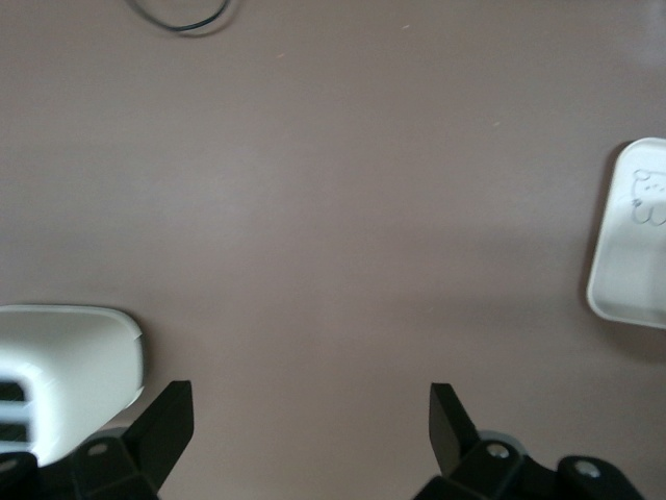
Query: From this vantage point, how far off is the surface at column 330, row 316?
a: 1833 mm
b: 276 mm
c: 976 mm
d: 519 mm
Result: d
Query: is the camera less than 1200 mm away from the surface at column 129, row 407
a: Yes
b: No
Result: a
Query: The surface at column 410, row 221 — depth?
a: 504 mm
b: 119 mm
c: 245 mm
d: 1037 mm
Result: a
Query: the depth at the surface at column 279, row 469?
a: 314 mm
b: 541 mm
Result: b
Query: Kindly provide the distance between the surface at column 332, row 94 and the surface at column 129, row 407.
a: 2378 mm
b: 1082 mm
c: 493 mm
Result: c
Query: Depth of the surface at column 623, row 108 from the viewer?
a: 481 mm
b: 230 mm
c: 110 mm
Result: a
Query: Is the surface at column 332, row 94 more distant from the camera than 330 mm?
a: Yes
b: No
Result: a
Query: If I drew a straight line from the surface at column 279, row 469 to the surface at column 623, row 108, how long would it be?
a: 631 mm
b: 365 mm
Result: a
